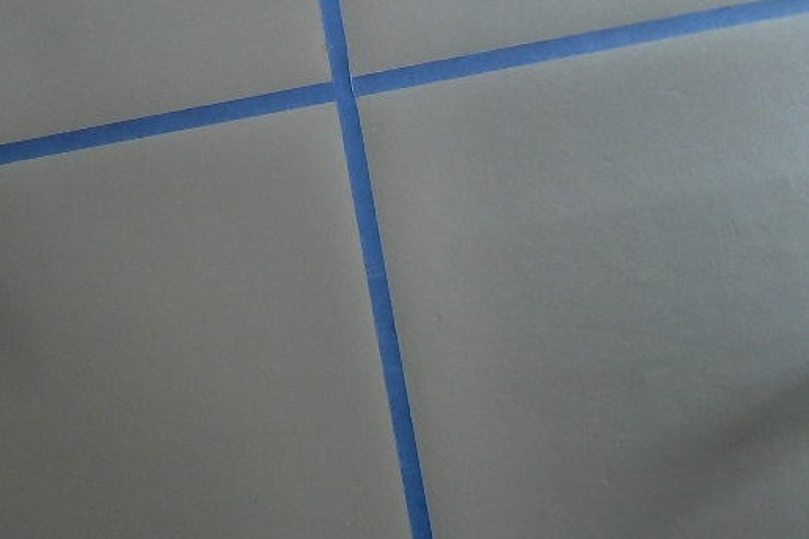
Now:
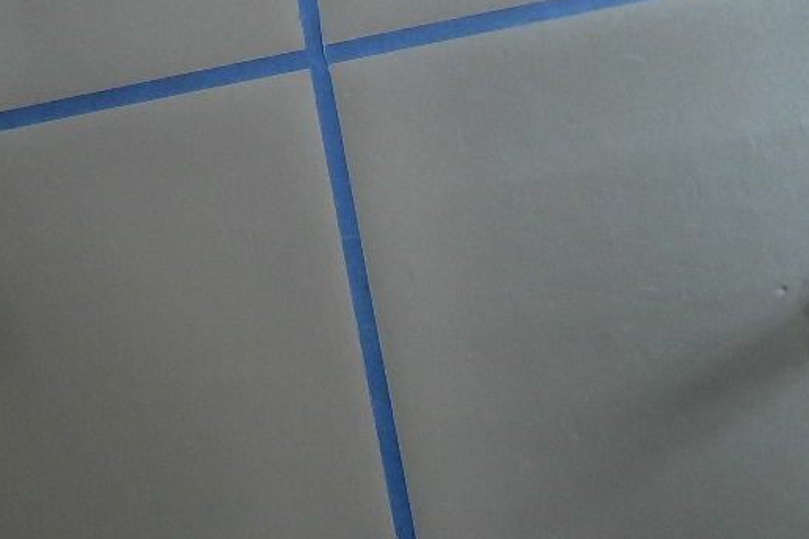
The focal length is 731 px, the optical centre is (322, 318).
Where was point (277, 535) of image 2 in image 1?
out of view
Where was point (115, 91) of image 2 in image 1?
[135, 122]
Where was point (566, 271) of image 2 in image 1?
[598, 313]
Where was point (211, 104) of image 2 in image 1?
[234, 137]
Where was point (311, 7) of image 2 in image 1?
[338, 37]
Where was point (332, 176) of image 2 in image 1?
[358, 213]
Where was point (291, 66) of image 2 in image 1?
[316, 99]
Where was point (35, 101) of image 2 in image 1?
[52, 131]
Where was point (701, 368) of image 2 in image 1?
[736, 415]
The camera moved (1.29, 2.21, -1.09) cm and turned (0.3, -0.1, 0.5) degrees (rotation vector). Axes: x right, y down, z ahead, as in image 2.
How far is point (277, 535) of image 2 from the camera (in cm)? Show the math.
In image 1: out of view, so can't triangulate
Estimated depth ≈ 37.5 cm
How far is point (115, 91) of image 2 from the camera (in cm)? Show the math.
In image 1: (135, 122)
Lens distortion: small
Without the rotation = (135, 122) rotated by (-0.3, 0.1, -0.5) degrees = (135, 128)
Shift in y = 128 − 91 = 37 px
Pixels from centre = 128 − 318 = -190 px
Depth = (focal length × move down − pixels from centre × move ahead) / shift = (731 × 2.21 − (-190) × (-1.09)) / 37 = (1615.51 − 207.1) / 37 = 1408.41 / 37 = 38.1 cm
